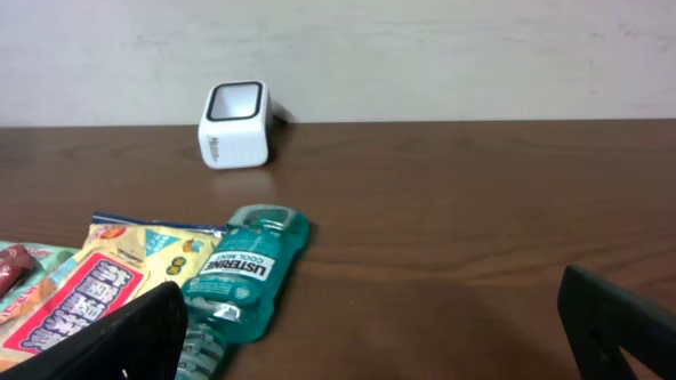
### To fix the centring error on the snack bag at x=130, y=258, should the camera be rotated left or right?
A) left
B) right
A

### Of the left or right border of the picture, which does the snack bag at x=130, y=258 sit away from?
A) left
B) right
B

